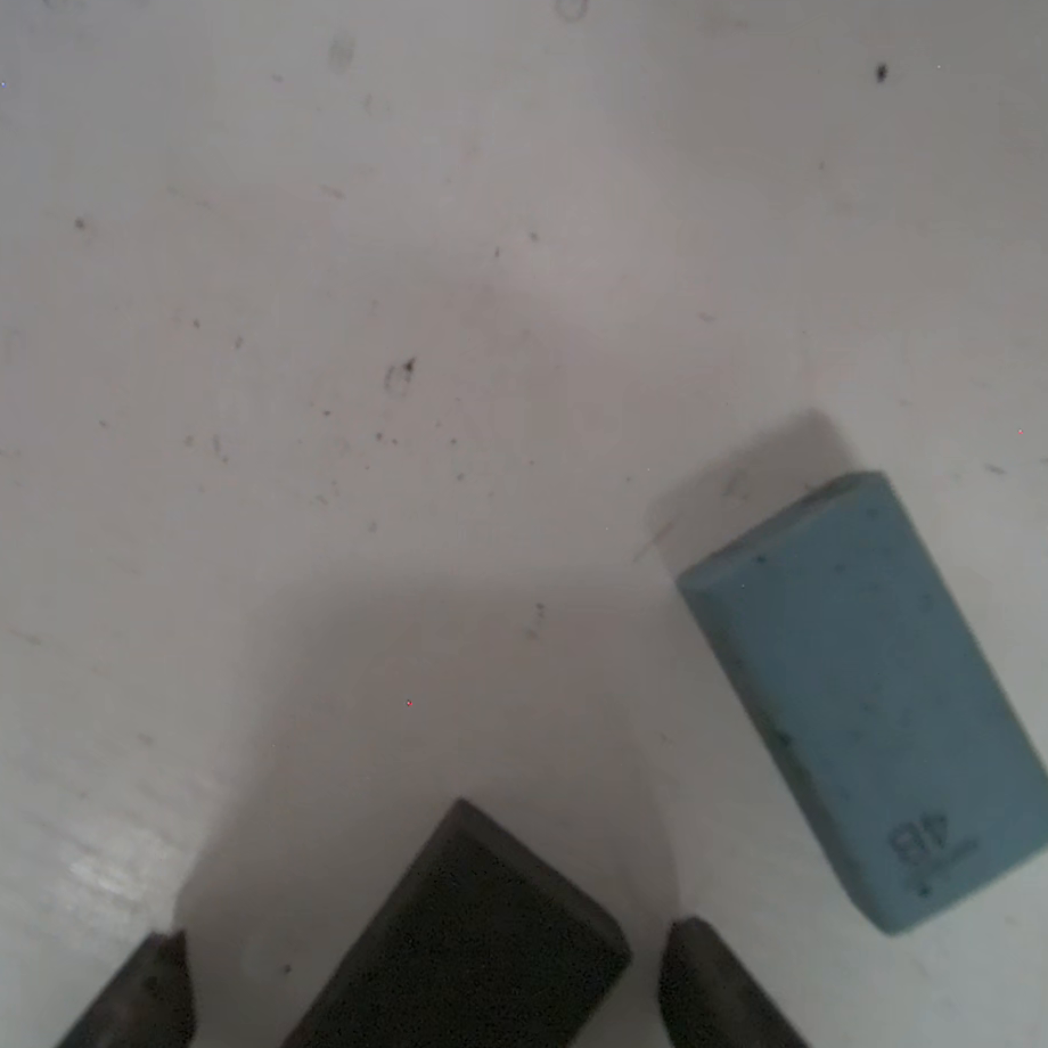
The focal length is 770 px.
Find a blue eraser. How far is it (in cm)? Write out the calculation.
Location: (820, 603)
Edges: (773, 517), (979, 887)
Size in pixels = √((979 - 773)² + (887 - 517)²) = 423 px
Physical size ≈ 4.5 cm
Depth = focal length × physical size / size in pixels = 770 × 4.5 / 423 = 8.2 cm
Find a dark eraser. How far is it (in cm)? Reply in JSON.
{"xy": [477, 973], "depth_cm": 8.9}
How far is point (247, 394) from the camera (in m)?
0.094
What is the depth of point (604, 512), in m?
0.094
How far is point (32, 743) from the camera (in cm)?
9.6
